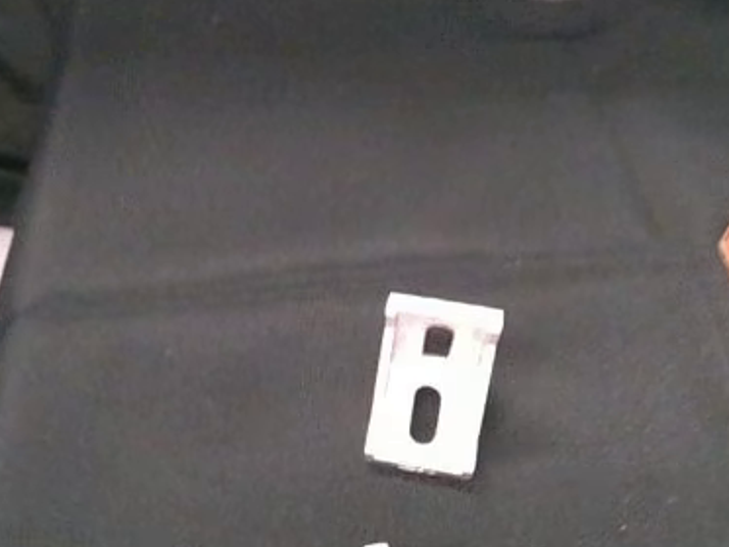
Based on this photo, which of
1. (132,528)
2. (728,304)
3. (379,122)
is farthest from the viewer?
(379,122)

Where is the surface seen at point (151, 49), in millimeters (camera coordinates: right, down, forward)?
(-100, -105, 360)

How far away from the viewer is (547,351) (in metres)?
0.276

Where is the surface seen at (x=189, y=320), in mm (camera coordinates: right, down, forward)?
(-64, 17, 277)

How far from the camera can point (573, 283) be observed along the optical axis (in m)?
0.294

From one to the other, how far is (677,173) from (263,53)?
187mm

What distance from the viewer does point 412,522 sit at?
23.9cm

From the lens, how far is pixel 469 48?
1.203 feet

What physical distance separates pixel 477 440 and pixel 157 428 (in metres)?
0.105

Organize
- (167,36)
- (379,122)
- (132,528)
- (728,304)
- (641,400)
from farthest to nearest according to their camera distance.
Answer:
(167,36), (379,122), (728,304), (641,400), (132,528)

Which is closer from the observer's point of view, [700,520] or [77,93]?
[700,520]

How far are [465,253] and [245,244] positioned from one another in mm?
84

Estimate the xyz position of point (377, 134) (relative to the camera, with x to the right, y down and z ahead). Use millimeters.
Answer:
(5, -59, 333)

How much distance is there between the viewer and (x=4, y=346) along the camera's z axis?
0.270 m

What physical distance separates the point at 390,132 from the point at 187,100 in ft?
0.300

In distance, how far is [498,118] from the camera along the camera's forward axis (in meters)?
0.341

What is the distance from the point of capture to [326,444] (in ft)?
0.829

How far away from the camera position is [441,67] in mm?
358

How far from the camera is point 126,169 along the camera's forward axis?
0.318 meters

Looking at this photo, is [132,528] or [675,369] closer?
[132,528]

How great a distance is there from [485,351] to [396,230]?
78mm

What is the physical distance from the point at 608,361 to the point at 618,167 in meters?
0.092
